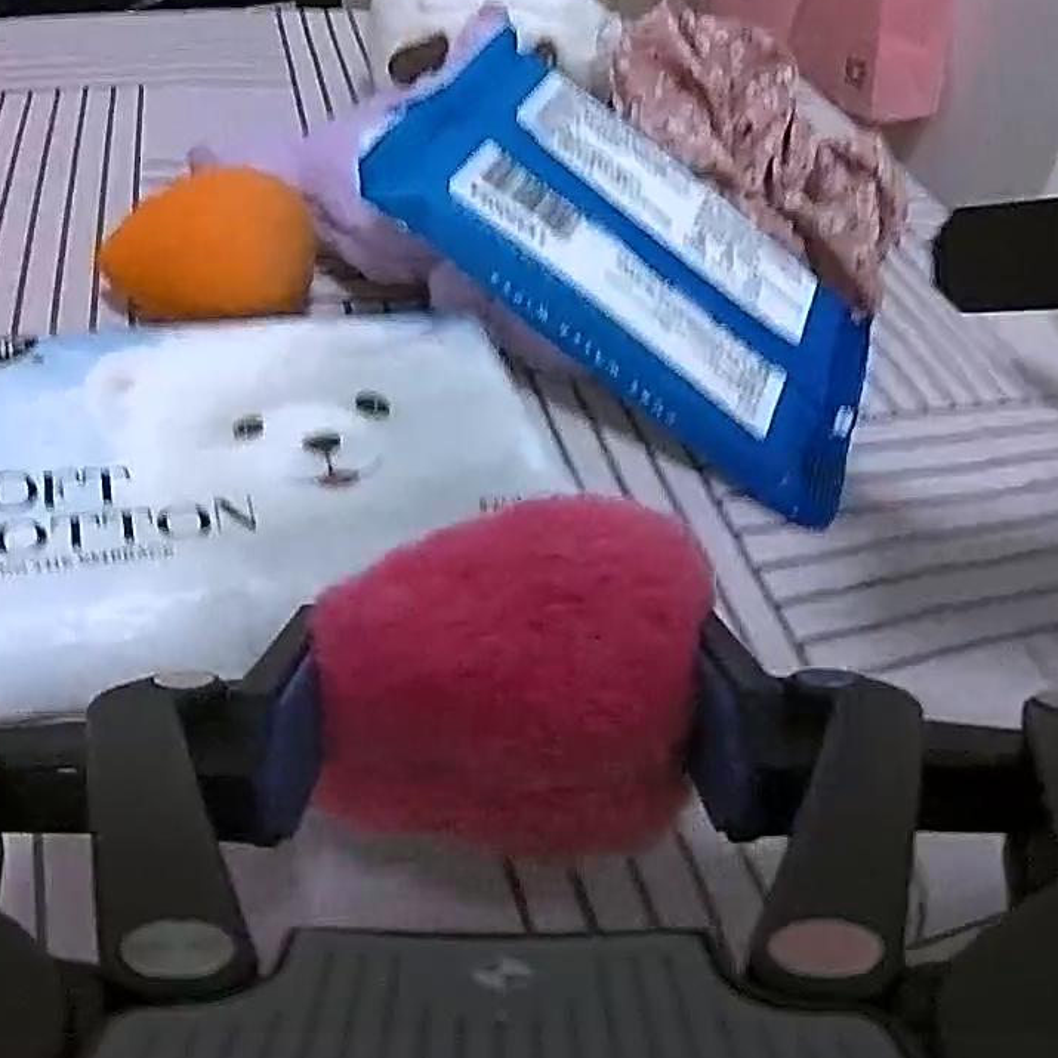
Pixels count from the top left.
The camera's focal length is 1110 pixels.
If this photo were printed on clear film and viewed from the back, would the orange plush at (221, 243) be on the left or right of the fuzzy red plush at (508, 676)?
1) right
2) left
1
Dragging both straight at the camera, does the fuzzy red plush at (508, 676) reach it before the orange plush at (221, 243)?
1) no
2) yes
2
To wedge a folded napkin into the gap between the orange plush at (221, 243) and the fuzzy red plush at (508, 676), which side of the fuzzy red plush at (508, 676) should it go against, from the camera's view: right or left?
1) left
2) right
1
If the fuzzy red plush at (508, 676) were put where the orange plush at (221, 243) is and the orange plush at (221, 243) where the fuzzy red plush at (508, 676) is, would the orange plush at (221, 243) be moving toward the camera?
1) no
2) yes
2
